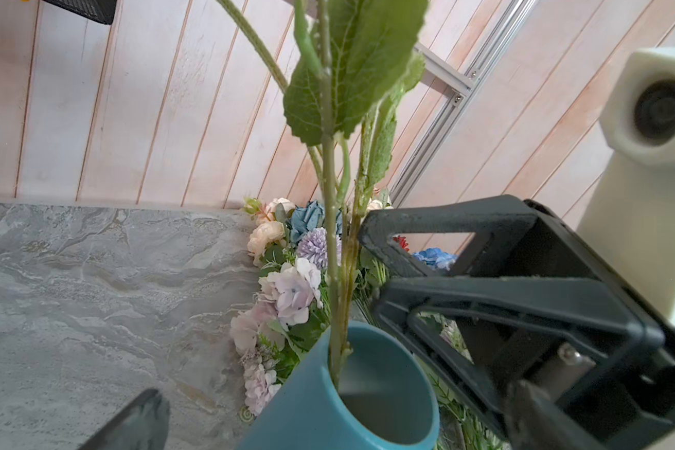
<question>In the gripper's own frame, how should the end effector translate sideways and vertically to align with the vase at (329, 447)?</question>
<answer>Move the gripper 0.1 cm left and 7.1 cm down.</answer>
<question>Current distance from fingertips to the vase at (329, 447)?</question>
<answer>I'd put it at 7.7 cm.</answer>
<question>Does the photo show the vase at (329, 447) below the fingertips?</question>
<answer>Yes.</answer>
